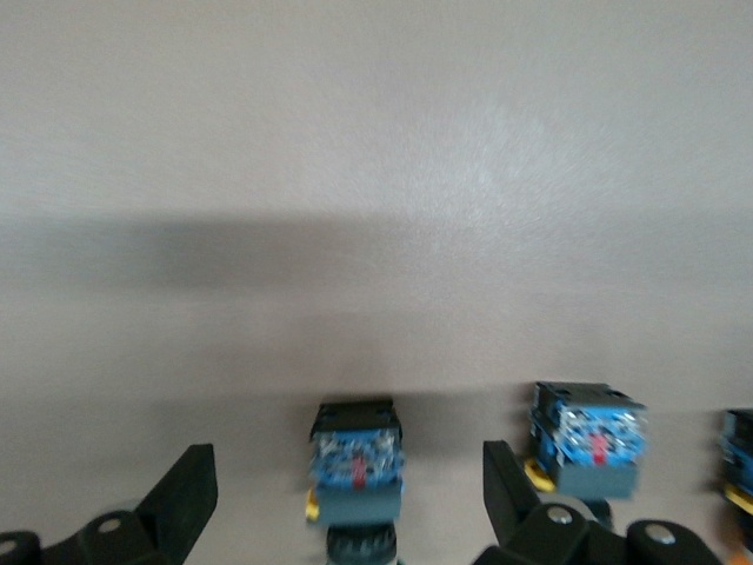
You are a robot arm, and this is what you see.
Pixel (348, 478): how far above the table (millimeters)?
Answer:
28 millimetres
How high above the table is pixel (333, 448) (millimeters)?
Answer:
25 millimetres
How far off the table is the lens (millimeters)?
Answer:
183 millimetres
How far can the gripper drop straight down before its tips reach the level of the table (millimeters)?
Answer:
29 millimetres
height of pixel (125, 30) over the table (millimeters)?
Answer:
0 millimetres
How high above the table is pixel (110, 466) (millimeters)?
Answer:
0 millimetres
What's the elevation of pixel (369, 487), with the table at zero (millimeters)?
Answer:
28 millimetres
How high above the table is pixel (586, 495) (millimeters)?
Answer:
27 millimetres
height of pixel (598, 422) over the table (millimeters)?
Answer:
24 millimetres
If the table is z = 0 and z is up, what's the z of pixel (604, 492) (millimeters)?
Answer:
27 millimetres
